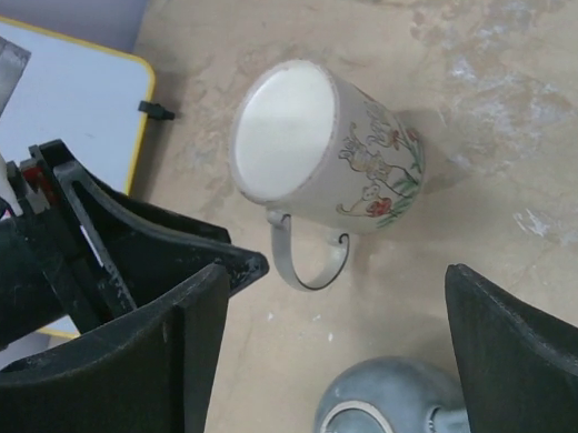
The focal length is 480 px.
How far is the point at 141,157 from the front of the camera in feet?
2.136

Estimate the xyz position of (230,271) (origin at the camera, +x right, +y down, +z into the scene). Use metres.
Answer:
(-0.031, 0.030, 0.271)

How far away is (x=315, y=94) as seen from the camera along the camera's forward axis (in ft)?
0.987

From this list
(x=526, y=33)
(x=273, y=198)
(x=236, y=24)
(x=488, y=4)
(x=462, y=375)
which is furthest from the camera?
(x=236, y=24)

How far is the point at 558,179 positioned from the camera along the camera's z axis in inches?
11.57

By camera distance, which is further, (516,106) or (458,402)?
(516,106)

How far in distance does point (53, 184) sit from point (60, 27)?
0.553 meters

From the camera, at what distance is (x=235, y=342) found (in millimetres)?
468

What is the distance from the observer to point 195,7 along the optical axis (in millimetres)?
637

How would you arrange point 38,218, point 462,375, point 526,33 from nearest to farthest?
1. point 462,375
2. point 38,218
3. point 526,33

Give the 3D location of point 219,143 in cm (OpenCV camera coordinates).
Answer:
(-7.5, -8.0, 54.5)

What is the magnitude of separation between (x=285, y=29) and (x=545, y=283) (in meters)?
0.362

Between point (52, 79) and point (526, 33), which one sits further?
point (52, 79)

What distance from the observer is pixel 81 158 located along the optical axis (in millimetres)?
595

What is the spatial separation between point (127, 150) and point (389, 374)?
0.443 m

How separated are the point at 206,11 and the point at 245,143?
35.8 centimetres

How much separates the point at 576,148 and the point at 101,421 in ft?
1.019

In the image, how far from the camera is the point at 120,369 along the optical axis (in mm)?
80

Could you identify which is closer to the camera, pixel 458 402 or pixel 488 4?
pixel 458 402

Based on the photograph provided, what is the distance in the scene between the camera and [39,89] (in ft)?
1.922

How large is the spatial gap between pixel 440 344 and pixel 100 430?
0.292 meters

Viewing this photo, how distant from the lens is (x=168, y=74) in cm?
64.9

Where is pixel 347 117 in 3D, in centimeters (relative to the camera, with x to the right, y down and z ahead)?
(3.6, -6.0, 29.3)
